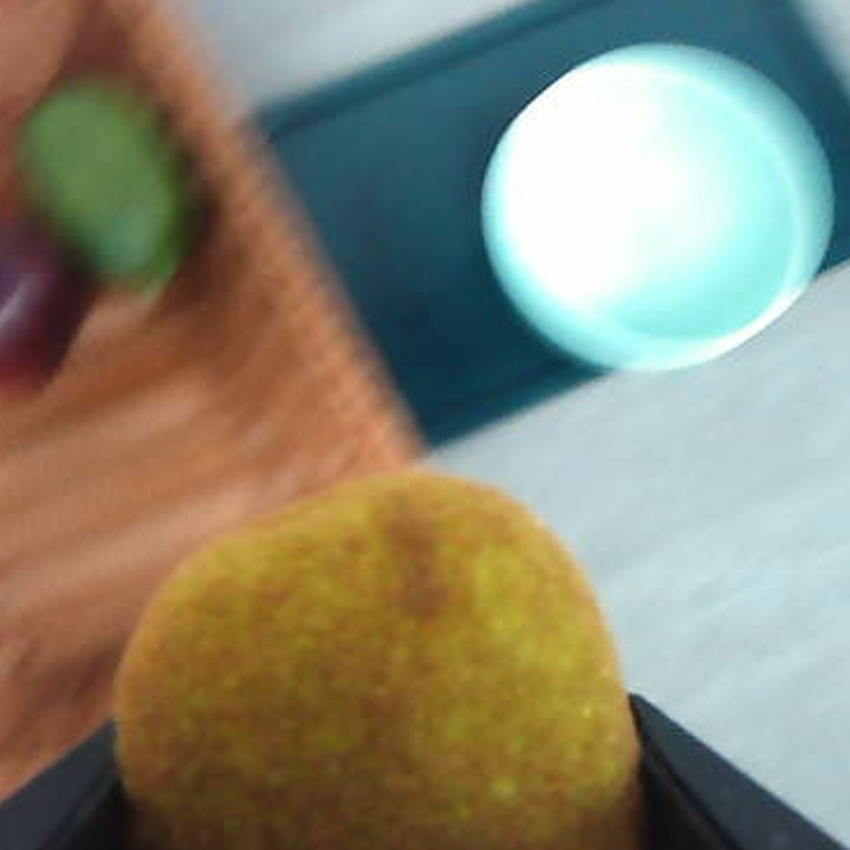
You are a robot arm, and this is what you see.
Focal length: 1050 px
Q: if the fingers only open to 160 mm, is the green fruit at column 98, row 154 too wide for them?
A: no
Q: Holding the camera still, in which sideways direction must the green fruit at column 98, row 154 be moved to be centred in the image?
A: right
